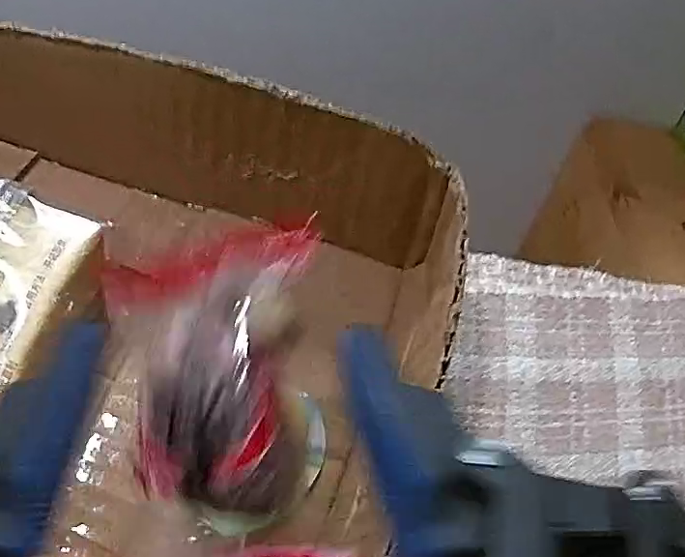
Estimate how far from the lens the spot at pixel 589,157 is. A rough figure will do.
about 70 cm
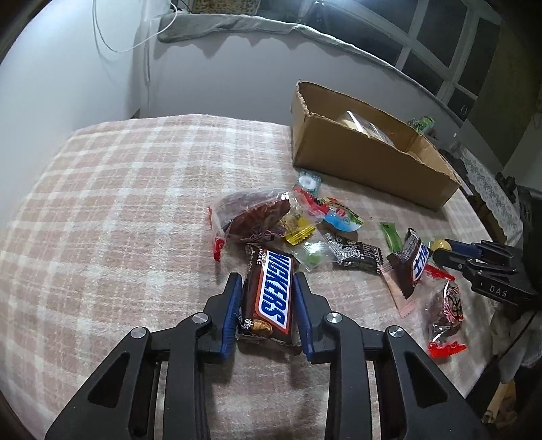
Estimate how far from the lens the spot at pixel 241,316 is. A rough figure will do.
about 10 cm
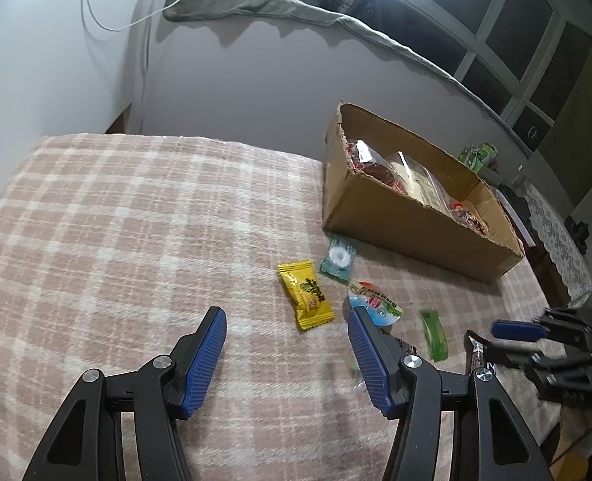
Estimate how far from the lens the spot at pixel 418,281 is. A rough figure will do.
about 22 cm
